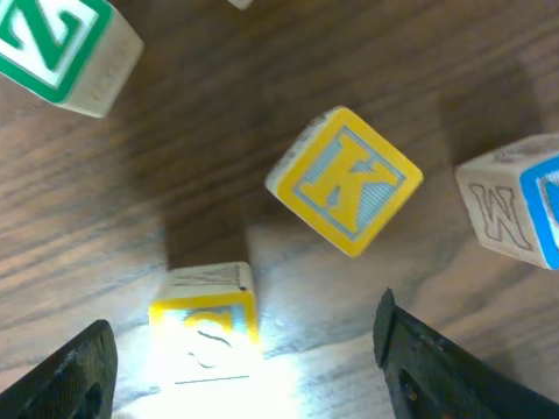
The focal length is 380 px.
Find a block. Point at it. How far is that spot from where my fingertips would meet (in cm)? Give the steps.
Where the fingertips would meet: at (235, 346), depth ≈ 9.5 cm
Block: at (345, 179), depth ≈ 10.1 cm
Ahead = object depth - fingertip depth = 10.1 - 9.5 = 0.6 cm
Right of the fingertips ≈ 2.9 cm
Down from the fingertips ≈ -4.2 cm
Straight-line distance = √(ahead² + right² + down²) = √(0.6² + 2.9² + (-4.2)²) = 5.1 cm
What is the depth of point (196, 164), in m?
0.130
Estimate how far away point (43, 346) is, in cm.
13.8
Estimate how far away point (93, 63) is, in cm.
10.0
